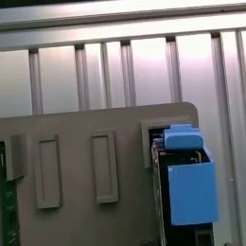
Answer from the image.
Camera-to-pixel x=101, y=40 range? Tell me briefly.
The range from the camera to pixel x=101, y=40 is 32.5 centimeters.
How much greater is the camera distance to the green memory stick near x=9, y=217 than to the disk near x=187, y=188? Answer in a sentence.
With the disk near x=187, y=188 set to zero depth, the green memory stick near x=9, y=217 sits at 14.4 centimeters.
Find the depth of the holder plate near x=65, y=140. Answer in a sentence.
In camera coordinates, the holder plate near x=65, y=140 has a depth of 31.8 centimeters.
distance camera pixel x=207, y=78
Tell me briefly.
Pixel x=207, y=78 lies at roughly 31.8 centimeters from the camera.
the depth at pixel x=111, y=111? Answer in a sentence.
In this image, the depth of pixel x=111, y=111 is roughly 31.6 centimeters.
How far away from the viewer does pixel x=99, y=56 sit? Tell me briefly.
The distance between the lens and pixel x=99, y=56 is 32.6 centimeters.
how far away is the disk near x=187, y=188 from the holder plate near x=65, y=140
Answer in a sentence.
The real-world distance between the holder plate near x=65, y=140 and the disk near x=187, y=188 is approximately 17.4 centimeters.
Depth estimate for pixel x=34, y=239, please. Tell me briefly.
Pixel x=34, y=239 appears at a camera distance of 32.2 centimeters.
